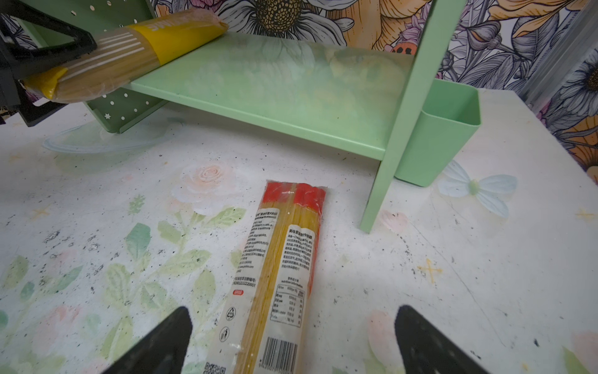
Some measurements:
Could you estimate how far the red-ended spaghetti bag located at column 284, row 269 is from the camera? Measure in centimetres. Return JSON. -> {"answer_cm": 21.4}
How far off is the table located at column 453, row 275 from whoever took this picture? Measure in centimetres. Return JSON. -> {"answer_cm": 23.4}
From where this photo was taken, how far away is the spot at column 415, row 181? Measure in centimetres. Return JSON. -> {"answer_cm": 29.7}
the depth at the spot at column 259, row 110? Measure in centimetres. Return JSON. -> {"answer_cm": 21.1}
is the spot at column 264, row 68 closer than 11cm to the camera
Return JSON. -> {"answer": false}
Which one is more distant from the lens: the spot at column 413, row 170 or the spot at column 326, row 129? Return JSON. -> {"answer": "spot at column 413, row 170"}
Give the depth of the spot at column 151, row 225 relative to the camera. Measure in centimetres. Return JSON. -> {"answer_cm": 28.9}
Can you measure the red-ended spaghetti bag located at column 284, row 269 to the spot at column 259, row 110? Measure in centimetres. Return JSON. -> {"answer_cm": 15.2}
